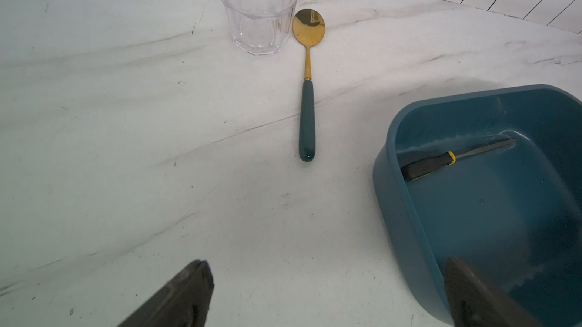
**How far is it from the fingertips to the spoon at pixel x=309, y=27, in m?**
I estimate 0.251 m.

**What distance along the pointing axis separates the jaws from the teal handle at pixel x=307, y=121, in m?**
0.153 m from the fingertips.

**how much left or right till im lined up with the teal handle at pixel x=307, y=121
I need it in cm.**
Best guess: 1.2 cm left.

